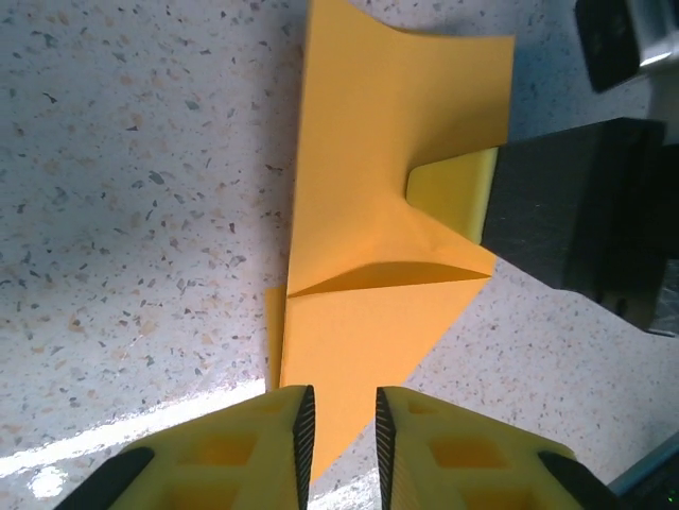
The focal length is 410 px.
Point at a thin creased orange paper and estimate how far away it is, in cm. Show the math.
Pixel: (397, 101)
Edge pixels: (357, 434), (417, 33)
Size in pixels = √((417 - 357)² + (434 - 33)²) = 405 px
True size ≈ 17.5 cm
Depth = focal length × true size / size in pixels = 410 × 17.5 / 405 = 17.7 cm
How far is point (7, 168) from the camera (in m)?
0.113
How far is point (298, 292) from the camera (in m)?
0.160
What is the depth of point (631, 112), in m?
0.264
